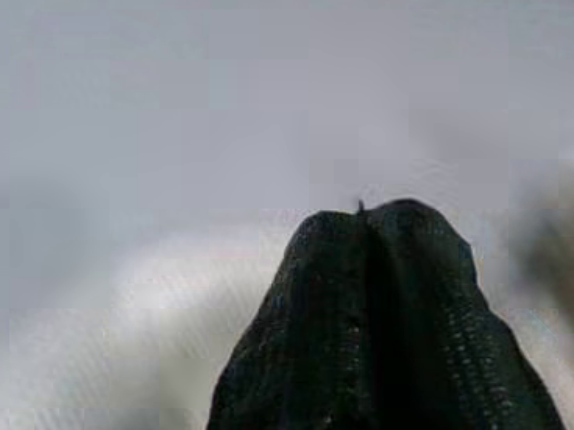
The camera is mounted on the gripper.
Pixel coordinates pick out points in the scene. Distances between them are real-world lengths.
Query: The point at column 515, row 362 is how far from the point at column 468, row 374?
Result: 0.6 cm
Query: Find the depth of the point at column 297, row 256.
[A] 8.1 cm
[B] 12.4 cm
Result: A
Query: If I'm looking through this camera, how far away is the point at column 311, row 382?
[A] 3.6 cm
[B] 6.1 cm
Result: B
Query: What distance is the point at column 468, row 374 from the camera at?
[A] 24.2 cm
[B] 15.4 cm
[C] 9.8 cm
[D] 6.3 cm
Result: D
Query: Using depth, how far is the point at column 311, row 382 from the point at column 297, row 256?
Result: 2.2 cm
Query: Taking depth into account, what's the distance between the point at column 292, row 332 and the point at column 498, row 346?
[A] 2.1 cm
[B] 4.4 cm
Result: A
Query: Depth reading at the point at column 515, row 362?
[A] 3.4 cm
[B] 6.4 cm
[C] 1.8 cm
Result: B
